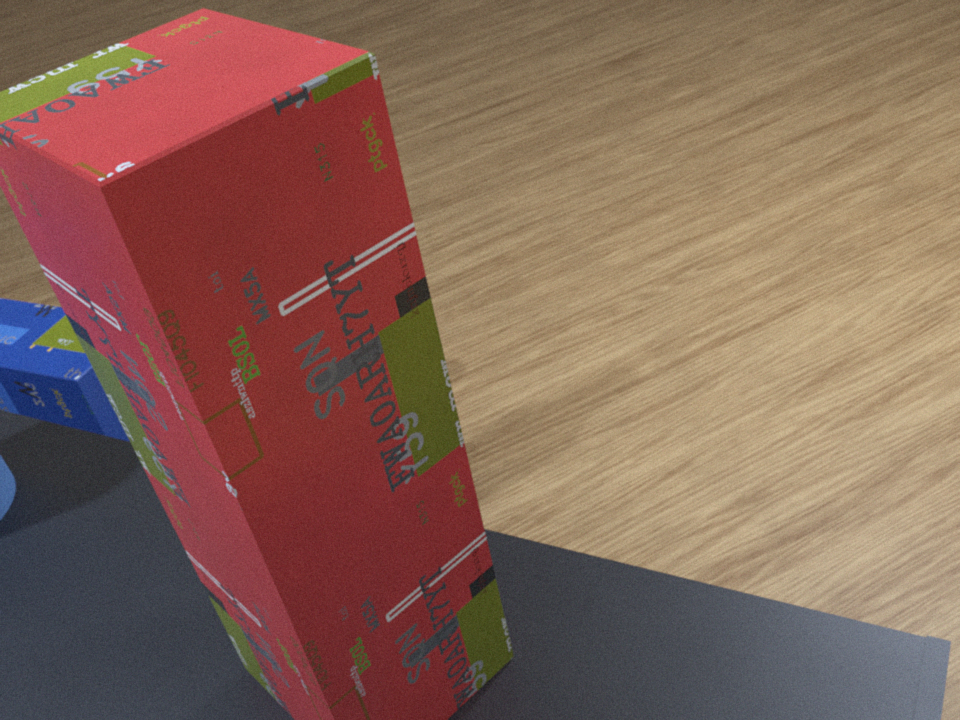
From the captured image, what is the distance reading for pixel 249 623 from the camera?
31.4 cm

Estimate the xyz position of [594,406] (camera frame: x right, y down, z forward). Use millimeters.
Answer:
(92, 38, 806)

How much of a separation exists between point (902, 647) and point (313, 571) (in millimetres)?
201

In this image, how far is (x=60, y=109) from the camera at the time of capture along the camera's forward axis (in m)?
0.222

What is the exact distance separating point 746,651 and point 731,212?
72.5 cm

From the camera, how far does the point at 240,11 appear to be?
180.0 centimetres

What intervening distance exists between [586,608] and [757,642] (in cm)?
6.1

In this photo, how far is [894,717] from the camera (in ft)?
1.032

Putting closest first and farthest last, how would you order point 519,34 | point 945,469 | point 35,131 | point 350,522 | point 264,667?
point 35,131
point 350,522
point 264,667
point 945,469
point 519,34

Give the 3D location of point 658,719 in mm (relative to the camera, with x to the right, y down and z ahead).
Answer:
(58, 118, 327)

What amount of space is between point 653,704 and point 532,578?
0.070 meters

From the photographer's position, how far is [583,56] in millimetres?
1381

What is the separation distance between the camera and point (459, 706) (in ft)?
1.119

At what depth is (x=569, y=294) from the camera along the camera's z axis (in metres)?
0.936

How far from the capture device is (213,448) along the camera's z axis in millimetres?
230

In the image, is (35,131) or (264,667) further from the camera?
(264,667)

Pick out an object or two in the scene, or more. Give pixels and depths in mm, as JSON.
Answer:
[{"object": "box", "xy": [269, 351], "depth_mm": 229}]

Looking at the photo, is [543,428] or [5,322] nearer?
[5,322]
